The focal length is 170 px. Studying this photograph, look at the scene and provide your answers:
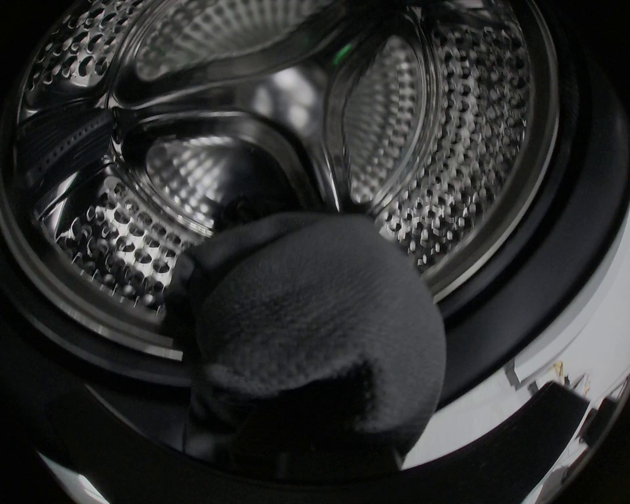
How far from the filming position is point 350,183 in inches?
10.99

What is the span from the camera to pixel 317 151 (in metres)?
0.21

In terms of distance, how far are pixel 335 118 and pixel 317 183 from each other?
0.320 ft

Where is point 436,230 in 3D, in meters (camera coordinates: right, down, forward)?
(0.192, -0.033, 0.234)

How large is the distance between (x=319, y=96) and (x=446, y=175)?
22.8cm

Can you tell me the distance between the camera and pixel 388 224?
1.019ft

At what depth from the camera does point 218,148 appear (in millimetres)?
186

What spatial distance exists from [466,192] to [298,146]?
254 millimetres

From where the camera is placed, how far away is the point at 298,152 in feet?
0.68

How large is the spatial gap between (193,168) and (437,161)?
0.39m

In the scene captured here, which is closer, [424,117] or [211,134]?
[211,134]

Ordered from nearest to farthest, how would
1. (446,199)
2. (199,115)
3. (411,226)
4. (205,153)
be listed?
1. (199,115)
2. (205,153)
3. (446,199)
4. (411,226)

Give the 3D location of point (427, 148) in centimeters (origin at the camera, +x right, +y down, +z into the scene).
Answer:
(20.6, -18.8, 24.7)

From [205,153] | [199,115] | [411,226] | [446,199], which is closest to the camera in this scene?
[199,115]

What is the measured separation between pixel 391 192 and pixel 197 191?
0.35 metres

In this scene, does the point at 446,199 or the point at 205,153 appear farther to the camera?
the point at 446,199

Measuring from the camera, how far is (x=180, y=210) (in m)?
0.23

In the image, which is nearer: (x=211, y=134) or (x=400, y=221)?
(x=211, y=134)

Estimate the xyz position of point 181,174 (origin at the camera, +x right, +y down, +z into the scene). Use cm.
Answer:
(-19.1, -11.0, 19.2)

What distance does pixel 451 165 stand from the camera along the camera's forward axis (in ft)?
0.69

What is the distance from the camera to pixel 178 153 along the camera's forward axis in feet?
0.57

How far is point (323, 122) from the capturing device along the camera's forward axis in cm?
18.6

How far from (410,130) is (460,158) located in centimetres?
11.6
